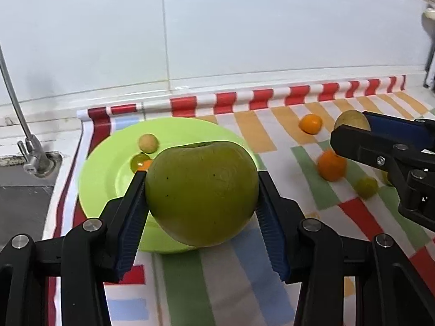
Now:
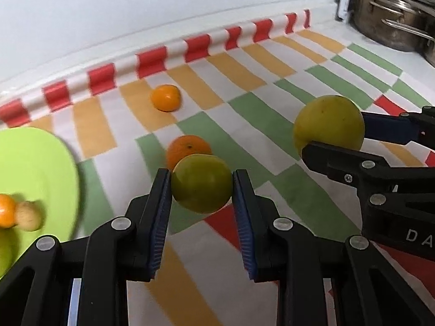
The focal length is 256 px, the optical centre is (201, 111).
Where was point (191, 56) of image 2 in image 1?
[322, 97]
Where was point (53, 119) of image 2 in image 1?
[217, 119]
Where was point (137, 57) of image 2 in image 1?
[290, 88]
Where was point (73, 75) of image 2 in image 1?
[241, 90]
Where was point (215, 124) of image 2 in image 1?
hidden
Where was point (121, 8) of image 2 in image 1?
[284, 49]
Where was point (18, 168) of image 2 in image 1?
hidden
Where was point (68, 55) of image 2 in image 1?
[238, 74]
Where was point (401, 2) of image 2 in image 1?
out of view
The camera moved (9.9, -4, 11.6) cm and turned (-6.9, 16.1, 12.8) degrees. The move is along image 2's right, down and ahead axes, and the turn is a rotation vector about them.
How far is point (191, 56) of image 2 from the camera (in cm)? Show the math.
Match in image 1: (322, 97)
Lens distortion: too large to triangulate
Depth by eye ≈ 38.4 cm
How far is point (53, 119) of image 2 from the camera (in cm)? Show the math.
Match in image 1: (217, 119)
Lens distortion: too large to triangulate
Depth by eye ≈ 29.3 cm
